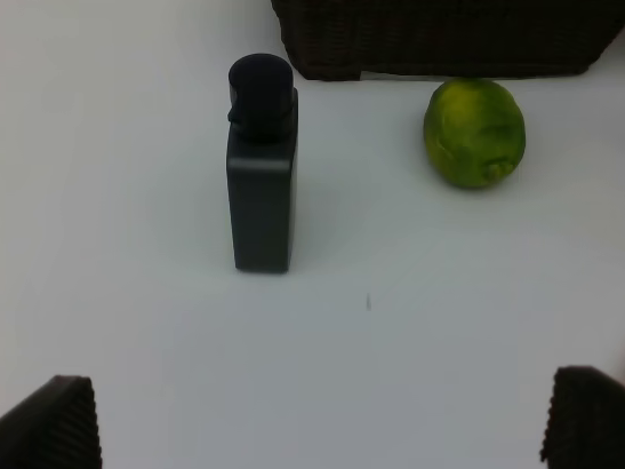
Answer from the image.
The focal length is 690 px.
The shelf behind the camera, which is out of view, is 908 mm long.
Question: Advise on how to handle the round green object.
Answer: Grip it gently around its sides so that it doesn't get squashed or roll away.

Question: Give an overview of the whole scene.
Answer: A pale, smooth surface holds a dark bottle-like container and a round, bumpy green fruit. Part of a dark basket or bin shows at the top edge, and dark gripper tips show in the two lower corners.

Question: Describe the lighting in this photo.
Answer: The lighting is soft and rather dim, with the dark objects showing little detail.

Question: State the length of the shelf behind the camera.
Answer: The shelf behind the camera is 908 mm long.

Question: i need the depth for the dark basket near column 448, row 14
(Unit: centimeters)
Answer: 47.6

